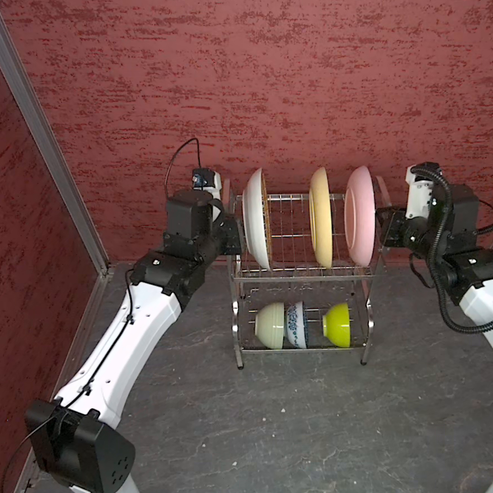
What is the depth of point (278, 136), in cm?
94.0
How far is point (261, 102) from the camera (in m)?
0.880
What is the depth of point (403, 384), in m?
0.984
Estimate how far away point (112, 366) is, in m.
0.472
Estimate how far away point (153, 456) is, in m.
0.873
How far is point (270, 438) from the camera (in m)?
0.897
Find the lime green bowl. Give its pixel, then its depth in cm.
(337, 322), 93.5 cm
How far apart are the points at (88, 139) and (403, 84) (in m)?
0.723
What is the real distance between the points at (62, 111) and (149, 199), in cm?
27.3
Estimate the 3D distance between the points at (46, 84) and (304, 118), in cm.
55.8
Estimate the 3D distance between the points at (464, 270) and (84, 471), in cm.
53.8
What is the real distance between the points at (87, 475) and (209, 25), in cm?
78.7
